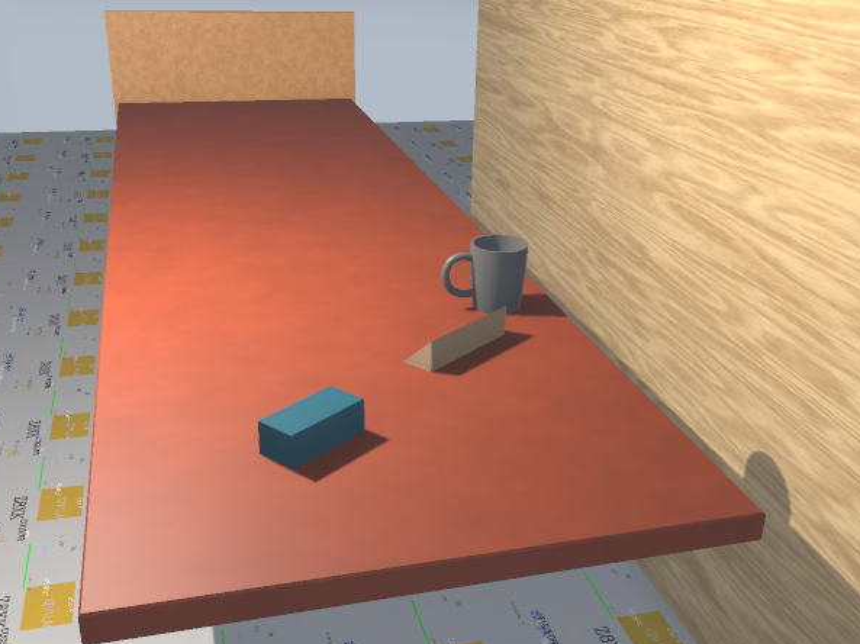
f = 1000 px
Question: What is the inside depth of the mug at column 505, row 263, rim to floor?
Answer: approximately 0.08 metres

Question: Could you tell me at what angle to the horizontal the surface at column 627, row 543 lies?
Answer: approximately 89°

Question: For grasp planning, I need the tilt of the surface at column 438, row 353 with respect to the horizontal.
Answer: approximately 90°

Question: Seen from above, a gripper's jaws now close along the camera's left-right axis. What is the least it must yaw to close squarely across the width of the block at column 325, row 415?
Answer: approximately 38°

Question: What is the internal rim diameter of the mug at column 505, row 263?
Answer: approximately 0.07 metres

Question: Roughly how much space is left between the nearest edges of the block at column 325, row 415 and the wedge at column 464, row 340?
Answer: approximately 0.15 metres

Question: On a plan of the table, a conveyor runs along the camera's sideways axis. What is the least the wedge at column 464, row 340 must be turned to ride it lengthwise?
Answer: approximately 51°

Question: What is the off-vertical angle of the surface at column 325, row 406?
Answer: approximately 90°

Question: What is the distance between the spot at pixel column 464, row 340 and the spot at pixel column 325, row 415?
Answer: approximately 0.26 metres

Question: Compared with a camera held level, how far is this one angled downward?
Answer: approximately 23°

